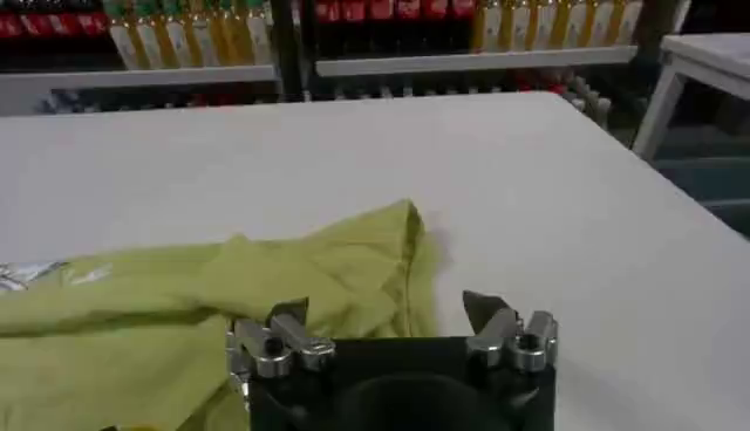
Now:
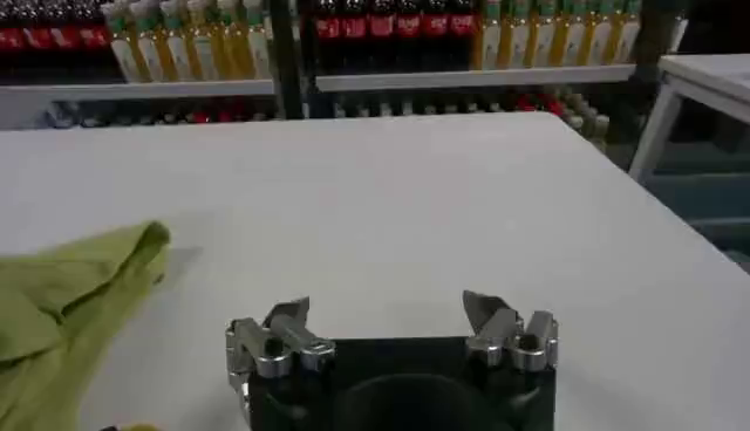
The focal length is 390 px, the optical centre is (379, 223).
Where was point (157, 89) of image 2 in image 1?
[157, 76]
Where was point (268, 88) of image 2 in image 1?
[268, 74]
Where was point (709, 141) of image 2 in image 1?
[711, 124]
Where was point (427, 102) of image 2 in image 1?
[427, 86]
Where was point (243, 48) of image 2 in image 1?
[242, 33]
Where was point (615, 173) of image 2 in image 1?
[616, 152]
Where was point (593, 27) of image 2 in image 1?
[595, 8]
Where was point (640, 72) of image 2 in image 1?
[642, 53]
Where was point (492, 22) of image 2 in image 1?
[493, 4]
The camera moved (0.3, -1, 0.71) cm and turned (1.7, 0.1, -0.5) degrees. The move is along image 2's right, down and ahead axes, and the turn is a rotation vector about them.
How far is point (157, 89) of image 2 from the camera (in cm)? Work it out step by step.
Same point in image 1: (157, 76)
Lens distortion: small
With the camera's turn undone = (157, 76) rotated by (-1.7, -0.1, 0.5) degrees = (160, 87)
Shift in x = 160 - 157 = 3 px, too small to triangulate
Depth ≈ 107.5 cm
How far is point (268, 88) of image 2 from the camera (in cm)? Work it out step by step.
Same point in image 1: (268, 74)
Lens distortion: small
With the camera's turn undone = (268, 74) rotated by (-1.7, -0.1, 0.5) degrees = (270, 86)
Shift in x = 270 - 268 = 2 px, too small to triangulate
Depth ≈ 107.7 cm
